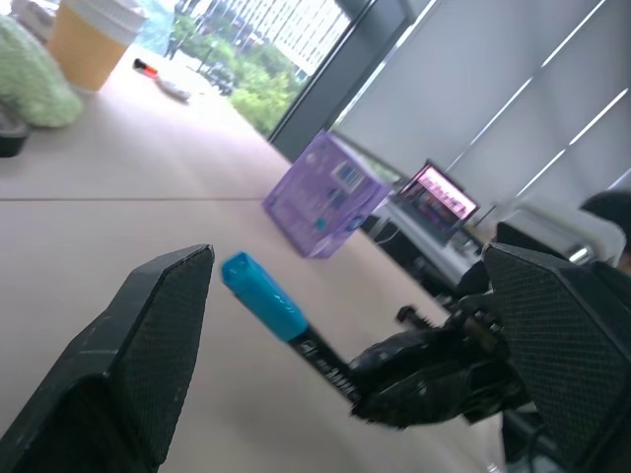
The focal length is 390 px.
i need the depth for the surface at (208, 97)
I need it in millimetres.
725 mm
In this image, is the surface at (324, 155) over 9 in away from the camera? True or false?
true
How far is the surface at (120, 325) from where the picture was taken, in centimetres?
6.1 cm
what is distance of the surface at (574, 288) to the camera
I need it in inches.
2.7 in
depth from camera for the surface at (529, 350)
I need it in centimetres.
7.9 cm
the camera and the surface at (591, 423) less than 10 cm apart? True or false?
true
